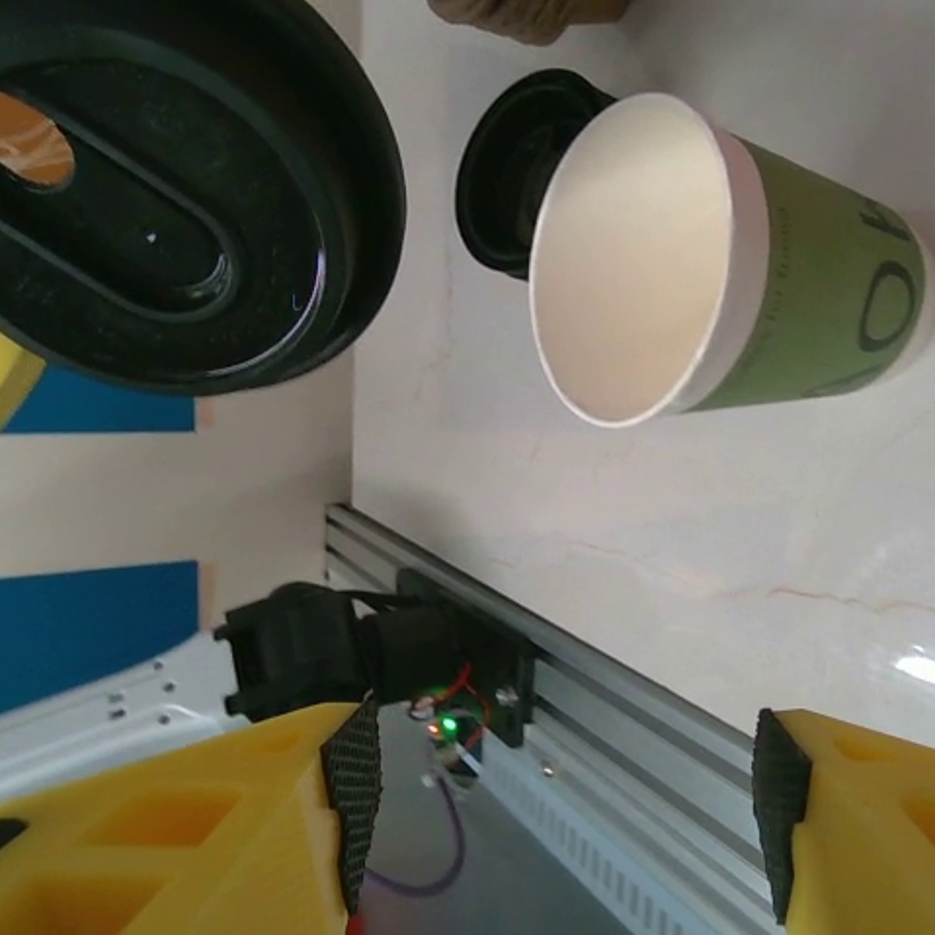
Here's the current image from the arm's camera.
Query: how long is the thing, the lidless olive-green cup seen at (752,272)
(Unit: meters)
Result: The physical length of the lidless olive-green cup seen at (752,272) comes to roughly 0.116 m.
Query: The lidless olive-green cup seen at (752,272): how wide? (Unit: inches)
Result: The width across the lidless olive-green cup seen at (752,272) works out to 2.9 in.
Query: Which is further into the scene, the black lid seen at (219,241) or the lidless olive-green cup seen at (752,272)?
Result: Of the black lid seen at (219,241) and the lidless olive-green cup seen at (752,272), the more distant from the viewpoint is the lidless olive-green cup.
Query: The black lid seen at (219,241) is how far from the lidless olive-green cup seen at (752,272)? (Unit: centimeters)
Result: From the lidless olive-green cup seen at (752,272) to the black lid seen at (219,241) it is 11.5 cm.
